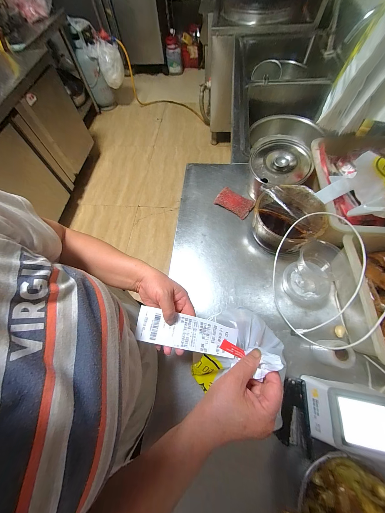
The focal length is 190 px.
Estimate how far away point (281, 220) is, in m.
0.47
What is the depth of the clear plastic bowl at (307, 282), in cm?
48.4
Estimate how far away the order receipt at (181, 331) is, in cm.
31.6
